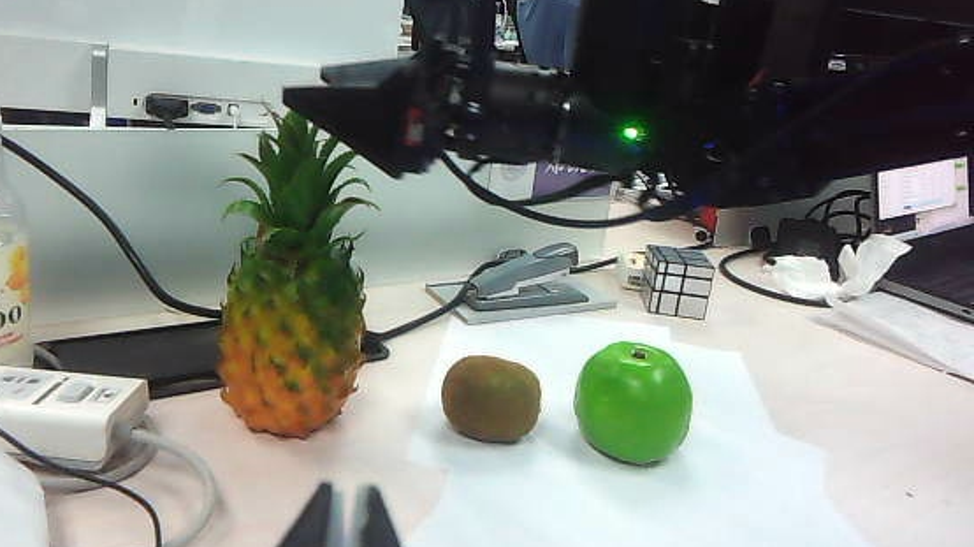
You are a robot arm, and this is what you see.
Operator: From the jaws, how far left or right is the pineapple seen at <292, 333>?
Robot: 81 mm left.
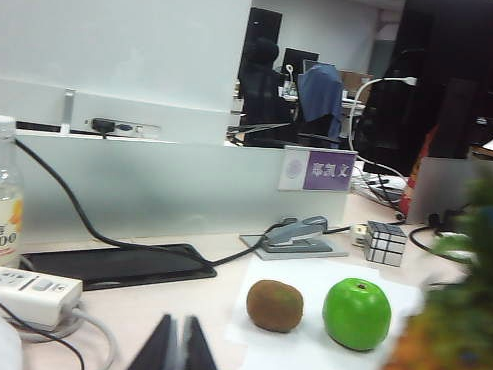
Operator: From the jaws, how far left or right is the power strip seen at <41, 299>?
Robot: 182 mm left.
